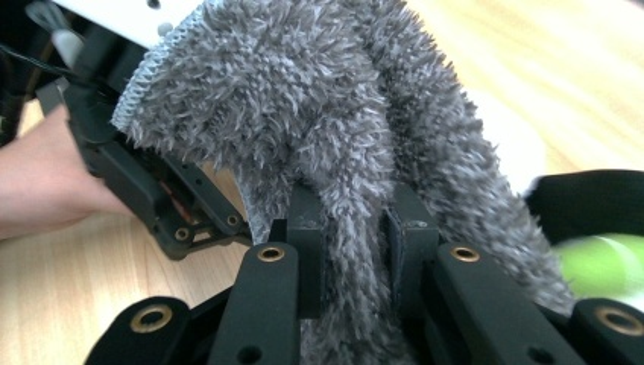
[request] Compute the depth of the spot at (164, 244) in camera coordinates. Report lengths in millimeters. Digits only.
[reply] 144
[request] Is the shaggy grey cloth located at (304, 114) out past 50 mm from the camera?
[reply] yep
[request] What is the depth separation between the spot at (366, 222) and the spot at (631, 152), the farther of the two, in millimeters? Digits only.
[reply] 157
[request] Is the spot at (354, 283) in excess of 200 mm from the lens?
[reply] nope
